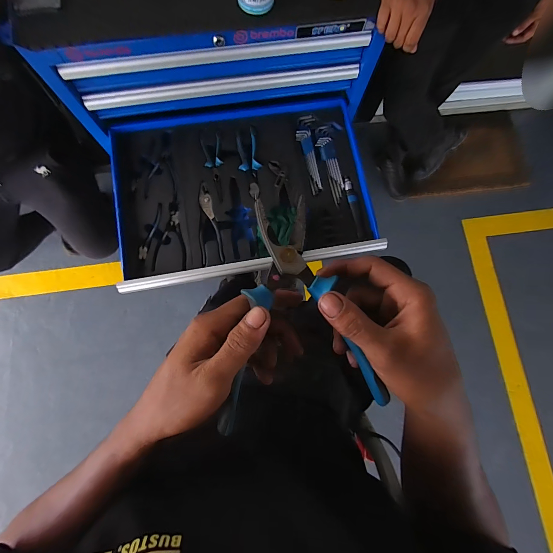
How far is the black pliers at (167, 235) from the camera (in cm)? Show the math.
Edges: (175, 200), (154, 270)
Actual size across the view ≈ 17.1 cm
Apparent size = √((175 - 154)² + (270 - 200)²) = 73 px
Focal length ≈ 290 px
Distance = focal length · actual size / apparent size = 290 · 17.1 / 73 = 67.9 cm
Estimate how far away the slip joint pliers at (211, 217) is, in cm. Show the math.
Edges: (202, 182), (224, 263)
Actual size across the view ≈ 19.9 cm
Apparent size = √((224 - 202)² + (263 - 182)²) = 84 px
Distance = focal length · actual size / apparent size = 290 · 19.9 / 84 = 68.7 cm
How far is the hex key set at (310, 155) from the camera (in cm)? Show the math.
Edges: (305, 116), (314, 196)
Actual size across the view ≈ 20.6 cm
Apparent size = √((314 - 305)² + (196 - 116)²) = 81 px
Distance = focal length · actual size / apparent size = 290 · 20.6 / 81 = 73.8 cm
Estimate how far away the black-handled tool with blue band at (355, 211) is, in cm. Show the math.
Edges: (346, 176), (363, 237)
Actual size across the view ≈ 15.7 cm
Apparent size = √((363 - 346)² + (237 - 176)²) = 63 px
Distance = focal length · actual size / apparent size = 290 · 15.7 / 63 = 72.3 cm
